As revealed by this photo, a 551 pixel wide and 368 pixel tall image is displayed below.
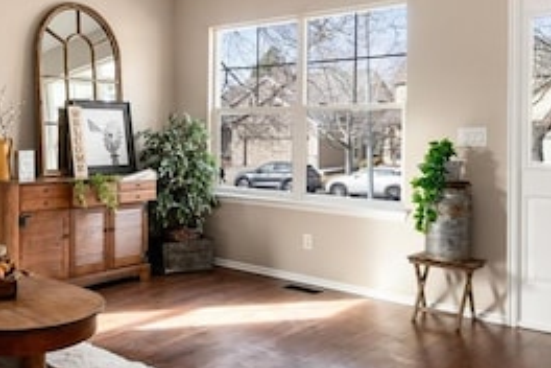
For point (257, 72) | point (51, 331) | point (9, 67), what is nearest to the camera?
point (51, 331)

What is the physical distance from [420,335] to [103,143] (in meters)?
2.71

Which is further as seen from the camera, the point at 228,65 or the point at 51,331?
the point at 228,65

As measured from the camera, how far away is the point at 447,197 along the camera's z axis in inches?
164

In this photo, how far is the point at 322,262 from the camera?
5011 mm

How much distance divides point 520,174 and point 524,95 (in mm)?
493

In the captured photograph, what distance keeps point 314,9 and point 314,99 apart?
2.35 ft

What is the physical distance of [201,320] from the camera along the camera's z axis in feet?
13.1

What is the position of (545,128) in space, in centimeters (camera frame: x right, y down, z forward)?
(161, -36, 410)

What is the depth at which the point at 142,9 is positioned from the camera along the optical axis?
5.38 metres

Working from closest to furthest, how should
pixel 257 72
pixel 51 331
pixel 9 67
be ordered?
pixel 51 331 → pixel 9 67 → pixel 257 72

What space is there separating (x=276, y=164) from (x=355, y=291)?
4.01 feet

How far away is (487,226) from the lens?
4.29 metres

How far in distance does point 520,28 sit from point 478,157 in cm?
85

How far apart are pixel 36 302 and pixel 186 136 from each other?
2.78 meters

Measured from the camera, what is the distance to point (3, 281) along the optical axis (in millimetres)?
2647

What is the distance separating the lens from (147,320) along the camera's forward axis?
155 inches

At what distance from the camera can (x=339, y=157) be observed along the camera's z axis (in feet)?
16.4

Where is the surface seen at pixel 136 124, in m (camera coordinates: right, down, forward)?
(-1.26, -0.53, 5.39)

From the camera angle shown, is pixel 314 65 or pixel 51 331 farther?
pixel 314 65

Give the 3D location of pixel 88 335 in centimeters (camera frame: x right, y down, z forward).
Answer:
(-79, 63, 254)

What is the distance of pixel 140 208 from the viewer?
5.00 metres
